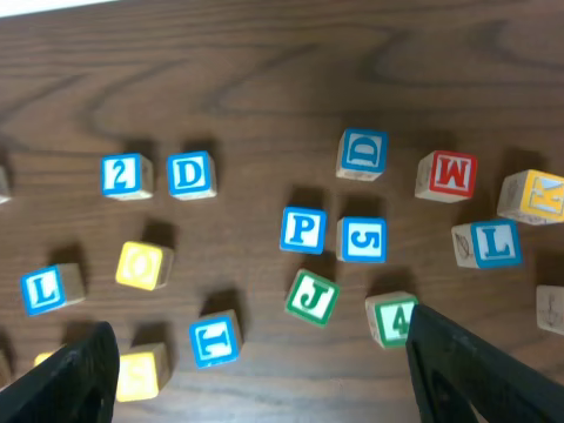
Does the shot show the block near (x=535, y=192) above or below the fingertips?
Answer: The block near (x=535, y=192) appears above the fingertips in the shot.
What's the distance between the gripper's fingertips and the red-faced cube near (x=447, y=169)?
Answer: Estimated at 22.8 cm.
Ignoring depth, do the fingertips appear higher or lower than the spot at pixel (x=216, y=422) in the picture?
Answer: In the picture, the fingertips appear higher than the spot at pixel (x=216, y=422).
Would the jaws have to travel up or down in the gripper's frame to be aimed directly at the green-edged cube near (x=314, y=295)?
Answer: Go down.
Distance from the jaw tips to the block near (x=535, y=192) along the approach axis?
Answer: The block near (x=535, y=192): 17.0 cm.
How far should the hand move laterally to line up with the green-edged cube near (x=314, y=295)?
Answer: For the green-edged cube near (x=314, y=295): 4.3 cm right.
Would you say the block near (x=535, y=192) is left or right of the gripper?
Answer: Right.
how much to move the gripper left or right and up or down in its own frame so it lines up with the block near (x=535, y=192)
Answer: It's 19.4 cm right and 2.5 cm down.
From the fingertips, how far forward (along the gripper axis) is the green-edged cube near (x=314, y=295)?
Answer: About 14.4 cm.
